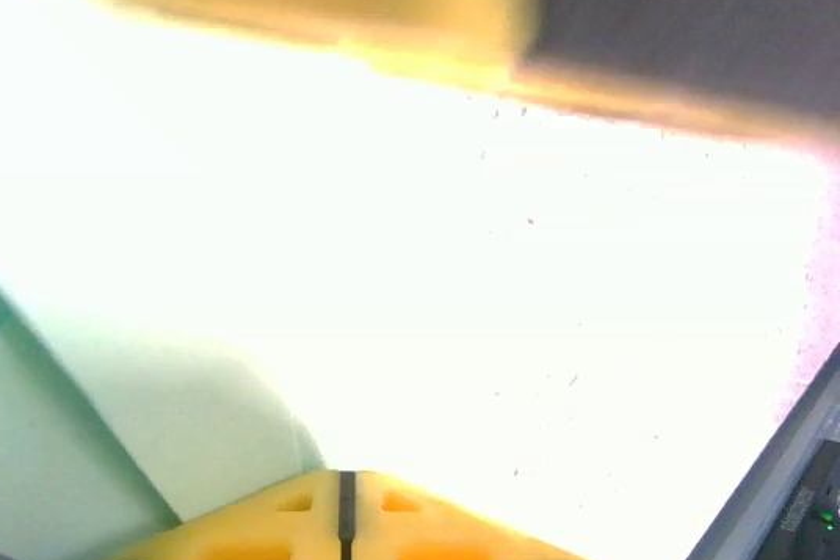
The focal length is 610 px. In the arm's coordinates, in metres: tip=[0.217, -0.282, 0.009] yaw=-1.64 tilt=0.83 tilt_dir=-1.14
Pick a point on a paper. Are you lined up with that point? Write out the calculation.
Paper: pixel (19, 471)
Where the gripper would land, going straight down: (326, 492)
Offset right in the image: about -0.044 m
Offset up in the image: about 0.016 m
Image right, in the arm's axes = (cos(yaw), sin(yaw)) = (cos(-1.64), sin(-1.64)) = (-0.069, -0.998)
Image up, in the arm's axes = (-sin(yaw), cos(yaw)) = (0.998, -0.069)
Move = offset right * image right + offset up * image up = -0.044 * (-0.069, -0.998) + 0.016 * (0.998, -0.069) = (0.019, 0.043) m
New position = tip + move = (0.217, -0.282) + (0.019, 0.043) = (0.236, -0.239) m
Length of the move = sqrt(0.019^2 + 0.043^2) = 0.047 m
Lined up (within 0.02 m)? 0.047 >= 0.02, so no
